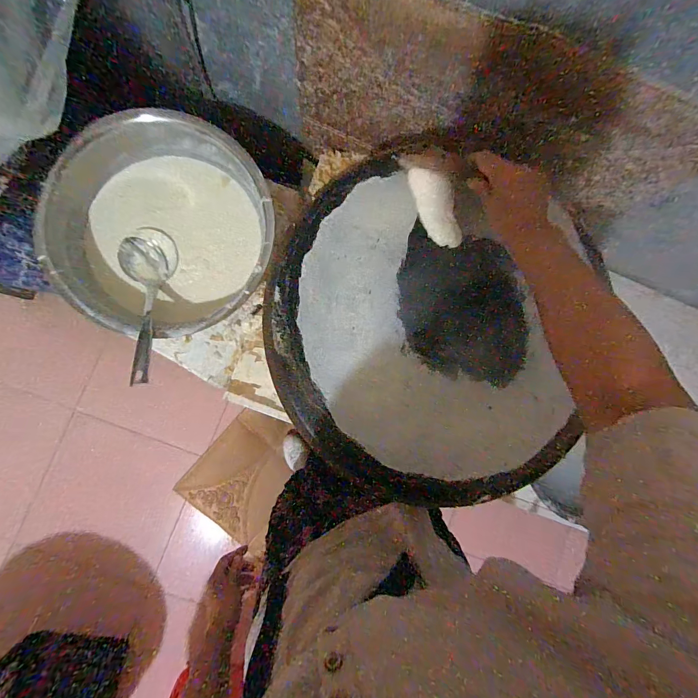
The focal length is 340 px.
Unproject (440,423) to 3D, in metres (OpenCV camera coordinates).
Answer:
(0.133, 0.108, 0.494)

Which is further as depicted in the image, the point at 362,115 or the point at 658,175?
the point at 362,115

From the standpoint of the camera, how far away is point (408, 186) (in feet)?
1.632

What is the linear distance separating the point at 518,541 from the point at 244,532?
87.4 cm

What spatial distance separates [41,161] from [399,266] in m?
0.621

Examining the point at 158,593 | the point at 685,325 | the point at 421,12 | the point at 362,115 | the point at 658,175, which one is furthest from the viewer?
the point at 158,593

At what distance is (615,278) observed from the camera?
0.809 m

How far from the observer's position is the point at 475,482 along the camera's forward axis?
1.605 feet

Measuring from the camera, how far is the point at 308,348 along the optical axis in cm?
47.7

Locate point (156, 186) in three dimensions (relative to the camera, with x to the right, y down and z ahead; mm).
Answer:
(-375, -318, 665)

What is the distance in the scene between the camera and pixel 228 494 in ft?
3.884

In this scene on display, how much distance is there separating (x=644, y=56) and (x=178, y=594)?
1668mm

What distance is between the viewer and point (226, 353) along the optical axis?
73.2 centimetres

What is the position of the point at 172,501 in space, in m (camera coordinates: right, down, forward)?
(-0.606, 0.526, 1.172)

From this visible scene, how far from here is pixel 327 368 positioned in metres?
0.478

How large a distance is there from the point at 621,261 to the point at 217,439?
4.205 ft

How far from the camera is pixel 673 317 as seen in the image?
75.6cm

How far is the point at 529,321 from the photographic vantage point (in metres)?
0.478

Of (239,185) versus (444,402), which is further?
(239,185)

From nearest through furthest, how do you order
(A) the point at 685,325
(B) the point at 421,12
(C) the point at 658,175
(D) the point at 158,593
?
(B) the point at 421,12, (C) the point at 658,175, (A) the point at 685,325, (D) the point at 158,593

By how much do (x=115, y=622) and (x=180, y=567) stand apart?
224 mm

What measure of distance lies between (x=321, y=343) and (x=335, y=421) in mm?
112

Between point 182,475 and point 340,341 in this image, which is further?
point 182,475
